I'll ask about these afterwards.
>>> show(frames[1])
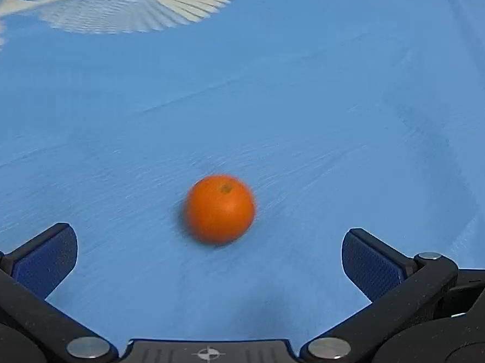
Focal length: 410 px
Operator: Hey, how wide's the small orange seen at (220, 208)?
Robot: 39 mm
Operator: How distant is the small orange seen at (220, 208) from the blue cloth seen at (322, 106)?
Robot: 148 mm
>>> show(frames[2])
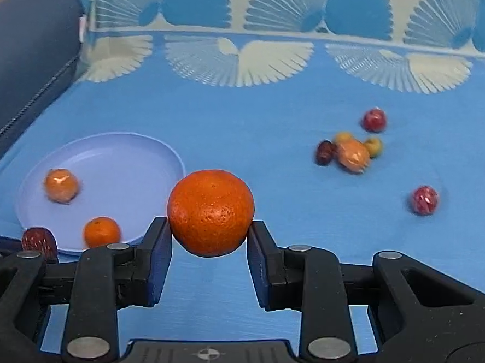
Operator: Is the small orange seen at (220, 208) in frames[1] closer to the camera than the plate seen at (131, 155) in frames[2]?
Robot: yes
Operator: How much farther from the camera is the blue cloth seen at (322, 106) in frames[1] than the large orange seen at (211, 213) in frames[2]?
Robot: 180 mm
